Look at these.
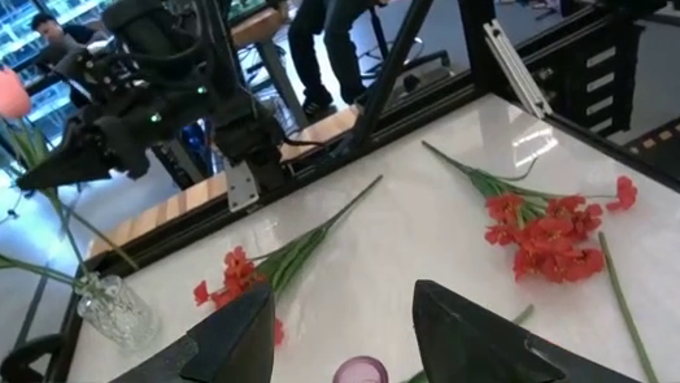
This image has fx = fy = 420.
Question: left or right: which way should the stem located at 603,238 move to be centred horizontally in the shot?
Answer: left

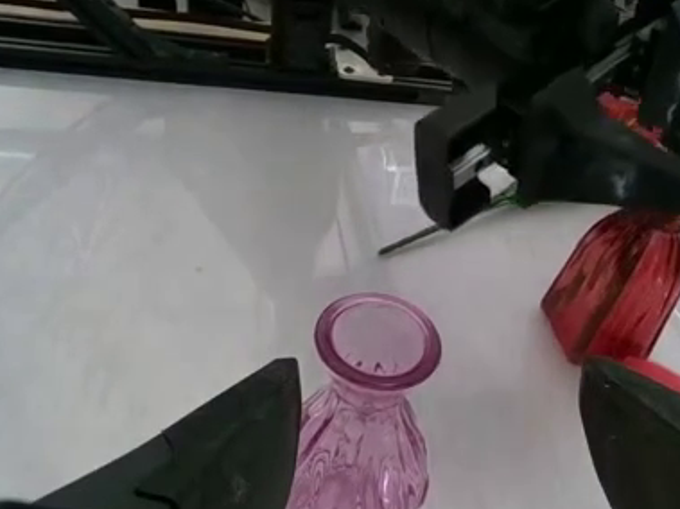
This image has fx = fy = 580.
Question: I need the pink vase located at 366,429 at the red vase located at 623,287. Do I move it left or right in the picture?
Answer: right

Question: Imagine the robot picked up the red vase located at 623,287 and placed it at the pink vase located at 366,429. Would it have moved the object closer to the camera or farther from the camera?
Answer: closer

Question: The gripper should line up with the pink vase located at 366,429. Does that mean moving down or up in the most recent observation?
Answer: down

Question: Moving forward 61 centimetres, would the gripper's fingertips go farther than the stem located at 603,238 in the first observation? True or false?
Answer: true

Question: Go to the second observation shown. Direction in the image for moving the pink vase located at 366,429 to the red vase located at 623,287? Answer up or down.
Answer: up

